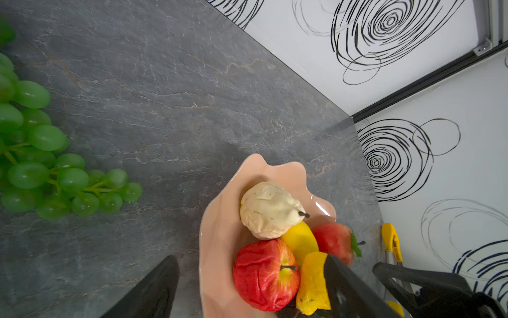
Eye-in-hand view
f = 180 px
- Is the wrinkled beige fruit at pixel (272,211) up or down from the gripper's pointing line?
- down
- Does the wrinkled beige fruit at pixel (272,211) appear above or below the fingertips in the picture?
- above
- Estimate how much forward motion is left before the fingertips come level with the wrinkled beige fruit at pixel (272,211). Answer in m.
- ~0.090 m
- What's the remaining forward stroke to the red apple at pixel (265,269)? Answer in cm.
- ~5.6 cm
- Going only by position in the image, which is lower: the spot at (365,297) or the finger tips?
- the spot at (365,297)
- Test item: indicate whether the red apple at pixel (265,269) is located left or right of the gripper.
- right
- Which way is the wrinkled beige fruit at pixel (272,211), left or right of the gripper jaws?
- right
